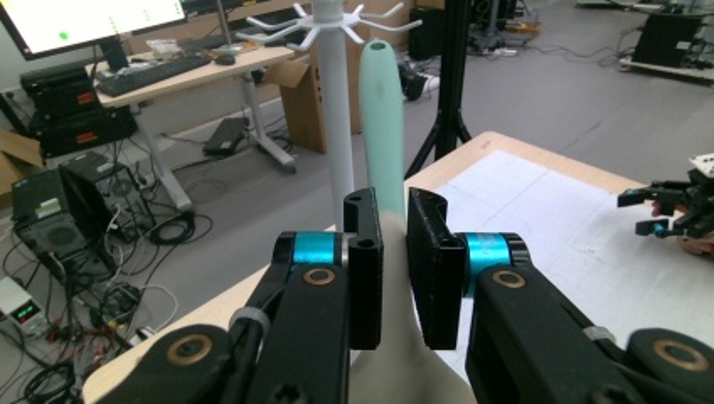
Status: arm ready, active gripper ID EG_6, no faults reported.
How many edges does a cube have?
A cube has 12 edges.
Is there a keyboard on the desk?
Yes, there is
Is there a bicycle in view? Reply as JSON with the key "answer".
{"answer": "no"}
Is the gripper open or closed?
Partly open
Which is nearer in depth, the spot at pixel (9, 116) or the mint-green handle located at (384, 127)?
mint-green handle located at (384, 127)
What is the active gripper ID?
EG_6
